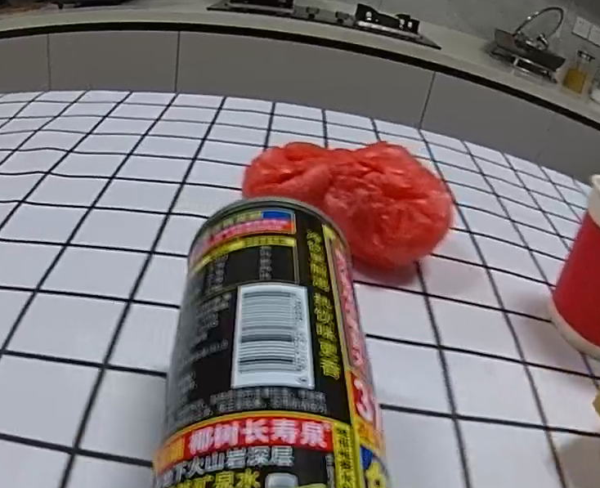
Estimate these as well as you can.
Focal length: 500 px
- depth at the can at x=274, y=426: 8.1 cm
- depth at the point at x=180, y=167: 32.3 cm
- depth at the point at x=371, y=480: 8.0 cm
- depth at the point at x=228, y=94: 151.5 cm
